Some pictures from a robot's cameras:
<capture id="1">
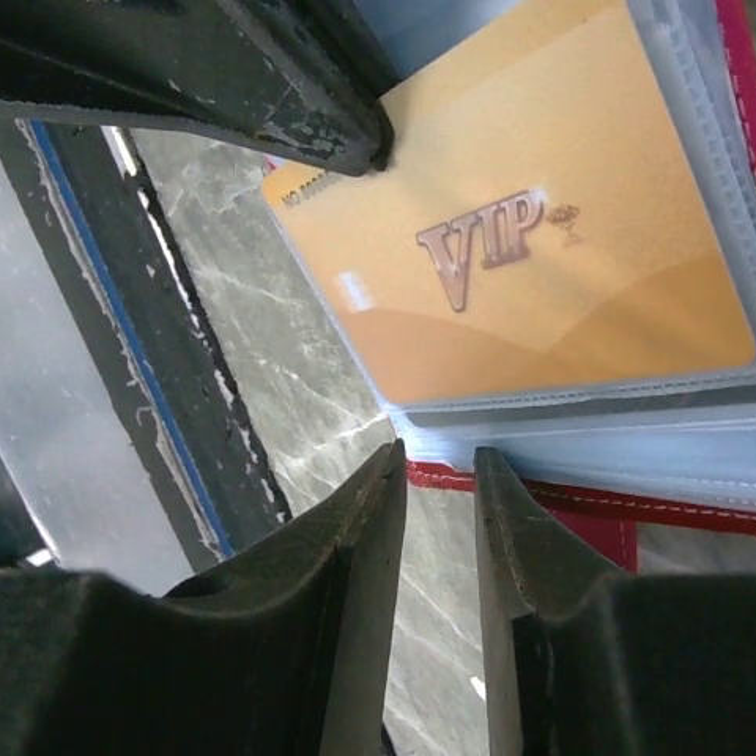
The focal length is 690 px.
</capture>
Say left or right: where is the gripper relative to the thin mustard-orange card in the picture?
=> left
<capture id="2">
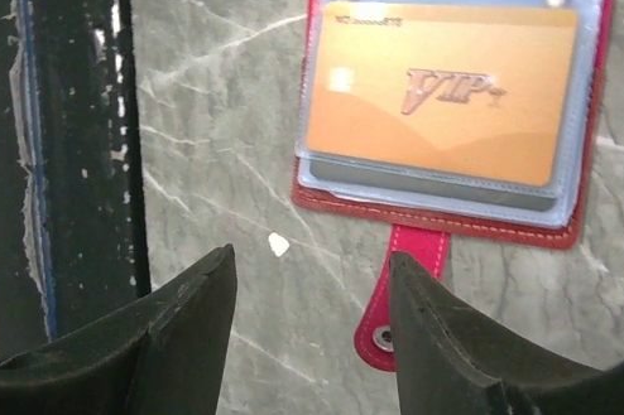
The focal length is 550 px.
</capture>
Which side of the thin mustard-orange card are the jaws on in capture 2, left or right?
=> left
